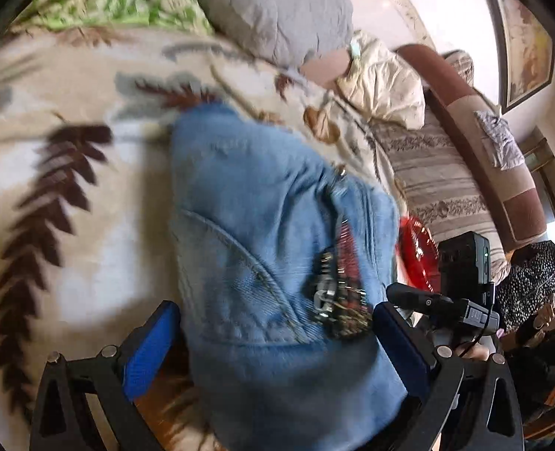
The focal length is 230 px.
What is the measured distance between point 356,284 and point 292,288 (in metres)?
0.038

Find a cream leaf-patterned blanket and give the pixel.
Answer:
[71,204]

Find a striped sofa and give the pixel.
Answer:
(442, 175)

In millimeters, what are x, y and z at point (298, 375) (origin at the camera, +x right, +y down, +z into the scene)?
(10, 67, 86)

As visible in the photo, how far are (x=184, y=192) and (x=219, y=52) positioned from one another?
339 millimetres

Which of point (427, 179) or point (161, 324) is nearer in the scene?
point (161, 324)

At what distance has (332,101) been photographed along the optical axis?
1.935ft

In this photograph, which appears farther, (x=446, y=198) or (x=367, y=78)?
(x=367, y=78)

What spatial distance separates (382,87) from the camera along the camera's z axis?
629mm

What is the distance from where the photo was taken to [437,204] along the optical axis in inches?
21.56

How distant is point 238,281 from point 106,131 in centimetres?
15.6

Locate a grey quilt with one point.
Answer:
[276,19]

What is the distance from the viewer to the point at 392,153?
2.144 ft

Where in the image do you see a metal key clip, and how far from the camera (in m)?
[323,300], 0.105 m

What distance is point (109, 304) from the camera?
9.4cm

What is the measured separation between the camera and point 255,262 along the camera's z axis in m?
0.103

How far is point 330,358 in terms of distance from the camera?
3.66 inches

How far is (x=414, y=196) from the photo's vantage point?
0.580 meters

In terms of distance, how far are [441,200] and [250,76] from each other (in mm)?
601

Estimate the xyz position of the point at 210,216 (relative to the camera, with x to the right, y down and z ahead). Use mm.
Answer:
(-34, -5, 113)

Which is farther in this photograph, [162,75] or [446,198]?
[446,198]
